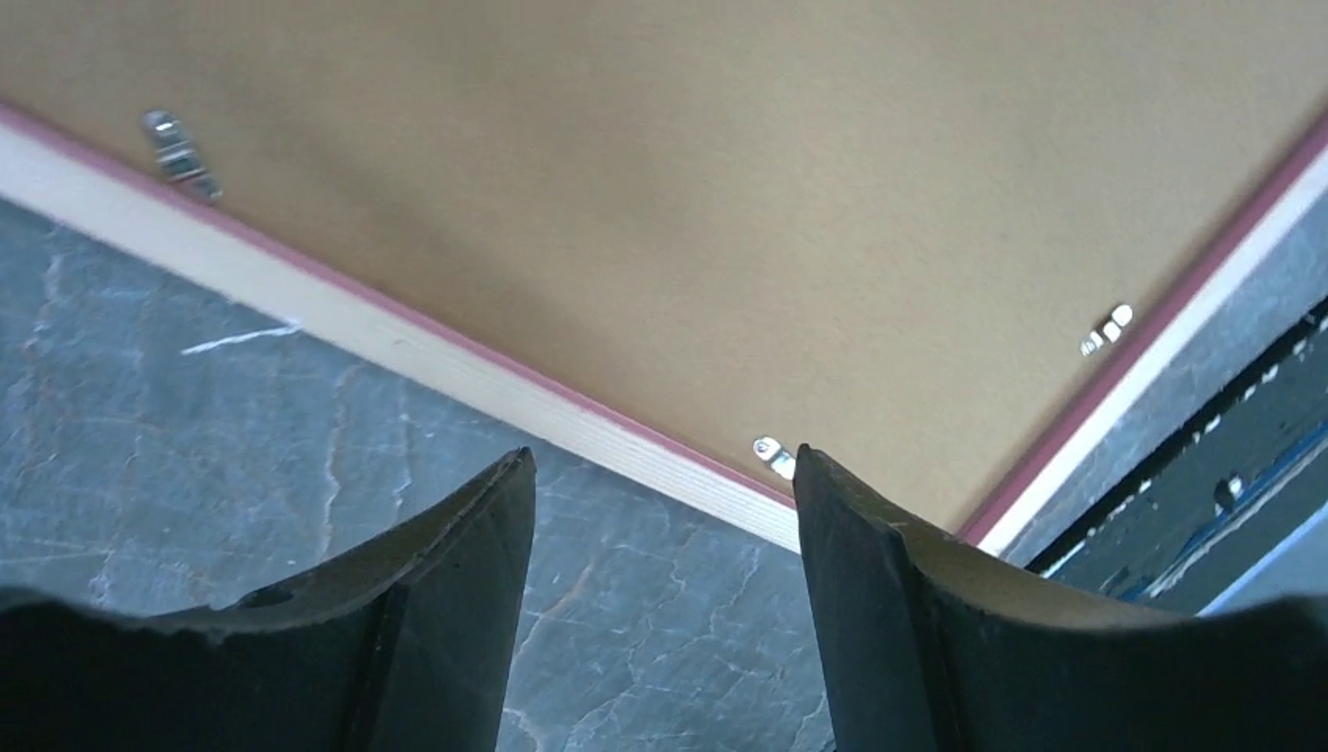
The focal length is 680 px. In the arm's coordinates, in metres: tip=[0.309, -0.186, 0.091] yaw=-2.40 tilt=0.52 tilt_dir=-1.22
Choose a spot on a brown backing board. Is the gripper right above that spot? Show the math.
Brown backing board: at (794, 218)
Where the gripper would land: (617, 346)
Error right in the image ≈ 0.057 m
Error up in the image ≈ 0.039 m
Image right, in the arm's axes = (cos(yaw), sin(yaw)) = (cos(-2.40), sin(-2.40)) = (-0.737, -0.675)
Image up, in the arm's axes = (-sin(yaw), cos(yaw)) = (0.675, -0.737)
Move = error right × image right + error up × image up = 0.057 × (-0.737, -0.675) + 0.039 × (0.675, -0.737) = (-0.016, -0.067) m
Goal = tip + move = (0.309, -0.186) + (-0.016, -0.067) = (0.293, -0.253) m
Length of the move = √((-0.016)² + (-0.067)²) = 0.069 m
Lined up (within 0.02 m)? 0.069 ≥ 0.02, so no
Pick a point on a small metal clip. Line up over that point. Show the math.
Small metal clip: at (182, 165)
Where the gripper would land: (617, 346)
Error right in the image ≈ -0.107 m
Error up in the image ≈ 0.059 m
Image right, in the arm's axes = (cos(yaw), sin(yaw)) = (cos(-2.40), sin(-2.40)) = (-0.737, -0.675)
Image up, in the arm's axes = (-sin(yaw), cos(yaw)) = (0.675, -0.737)
Move = error right × image right + error up × image up = -0.107 × (-0.737, -0.675) + 0.059 × (0.675, -0.737) = (0.119, 0.029) m
Goal = tip + move = (0.309, -0.186) + (0.119, 0.029) = (0.428, -0.157) m
Length of the move = √(0.119² + 0.029²) = 0.122 m
Lined up to begin with (within 0.02 m)? 0.122 ≥ 0.02, so no
